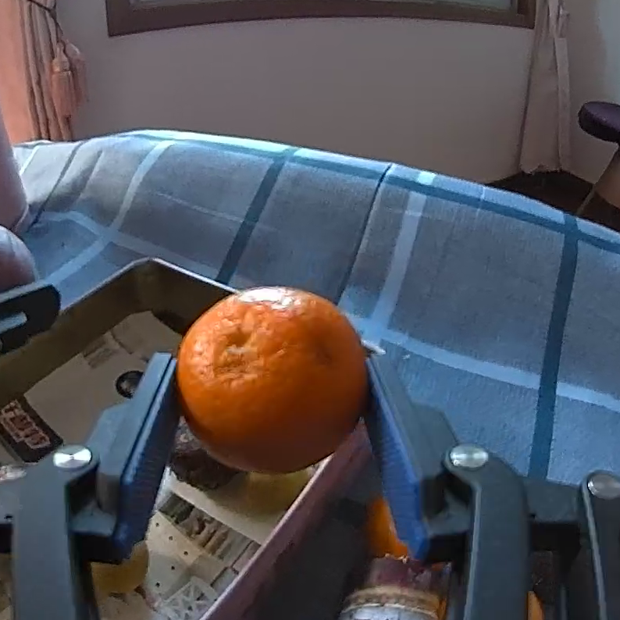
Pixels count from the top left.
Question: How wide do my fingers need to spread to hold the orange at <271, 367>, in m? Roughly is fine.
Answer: The width of the orange at <271, 367> is 0.04 m.

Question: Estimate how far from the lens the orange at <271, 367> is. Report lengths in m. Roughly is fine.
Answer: The camera sees the orange at <271, 367> at a depth of 0.10 m.

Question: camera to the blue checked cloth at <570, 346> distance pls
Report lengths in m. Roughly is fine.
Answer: The blue checked cloth at <570, 346> is at a depth of 0.23 m.

